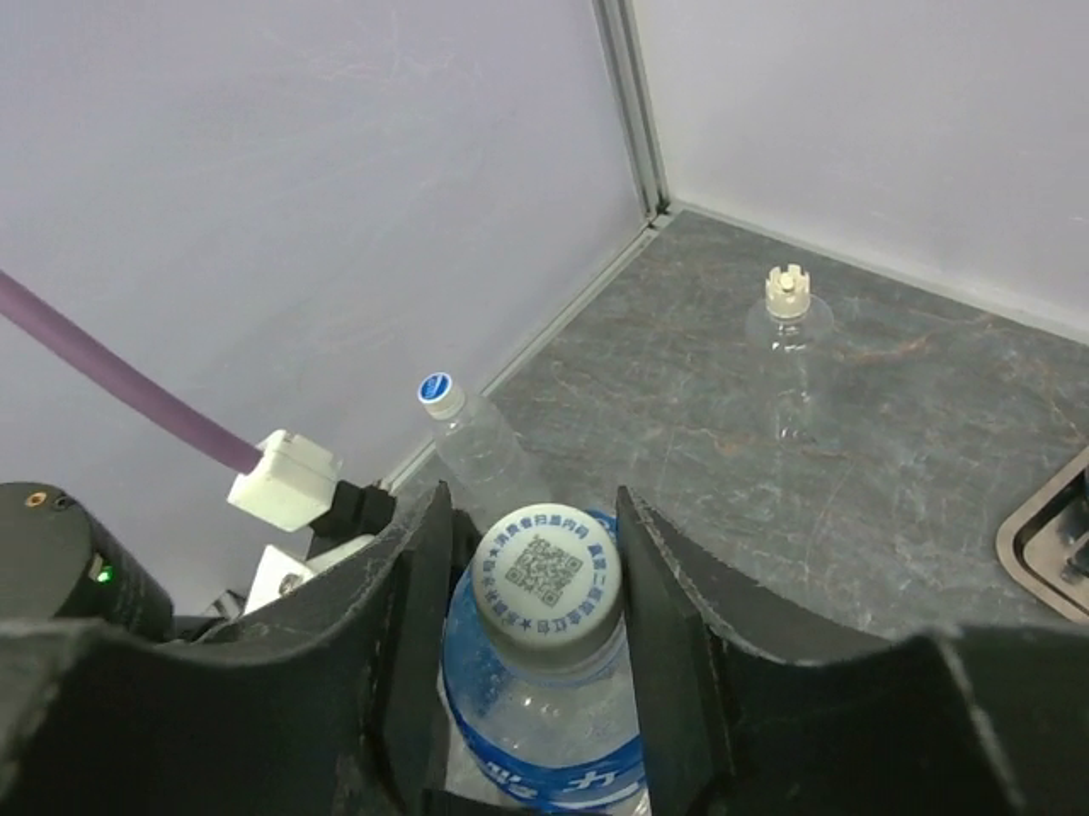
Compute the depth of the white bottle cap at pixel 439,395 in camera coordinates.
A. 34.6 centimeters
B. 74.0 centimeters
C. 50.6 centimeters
C.
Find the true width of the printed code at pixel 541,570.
1.1 centimeters
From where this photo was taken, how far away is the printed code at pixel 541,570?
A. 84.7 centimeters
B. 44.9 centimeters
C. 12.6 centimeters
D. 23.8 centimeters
C.
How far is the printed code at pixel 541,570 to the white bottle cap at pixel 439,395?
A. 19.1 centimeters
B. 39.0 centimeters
B.
